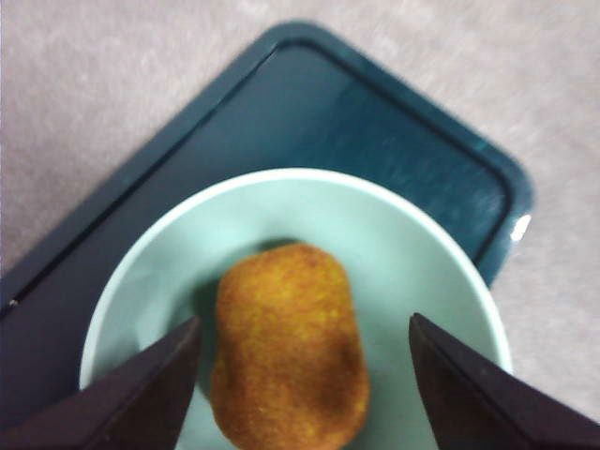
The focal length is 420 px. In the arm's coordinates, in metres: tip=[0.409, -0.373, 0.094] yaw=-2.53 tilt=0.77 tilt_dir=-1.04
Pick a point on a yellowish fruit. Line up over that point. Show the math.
Yellowish fruit: at (289, 345)
Spot straight below the gripper: (306, 336)
Gap right in the picture ≈ -0.006 m
Gap up in the picture ≈ -0.003 m
Picture right, in the arm's axes = (cos(yaw), sin(yaw)) = (cos(-2.53), sin(-2.53)) = (-0.819, -0.574)
Picture up, in the arm's axes = (-sin(yaw), cos(yaw)) = (0.574, -0.819)
Move = gap right × picture right + gap up × picture up = -0.006 × (-0.819, -0.574) + (-0.003) × (0.574, -0.819) = (0.003, 0.006) m
Goal = tip + move = (0.409, -0.373) + (0.003, 0.006) = (0.412, -0.367) m
Length of the move = √(0.003² + 0.006²) = 0.007 m
Already lined up (within 0.02 m)? 0.007 < 0.02, so yes
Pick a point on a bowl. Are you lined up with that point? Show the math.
Bowl: at (423, 244)
Spot straight below the gripper: (306, 336)
Gap right in the picture ≈ 0.040 m
Gap up in the picture ≈ 0.032 m
Picture right, in the arm's axes = (cos(yaw), sin(yaw)) = (cos(-2.53), sin(-2.53)) = (-0.819, -0.574)
Picture up, in the arm's axes = (-sin(yaw), cos(yaw)) = (0.574, -0.819)
Move = gap right × picture right + gap up × picture up = 0.040 × (-0.819, -0.574) + 0.032 × (0.574, -0.819) = (-0.014, -0.049) m
Goal = tip + move = (0.409, -0.373) + (-0.014, -0.049) = (0.395, -0.422) m
Length of the move = √((-0.014)² + (-0.049)²) = 0.051 m
Lined up (within 0.02 m)? 0.051 ≥ 0.02, so no
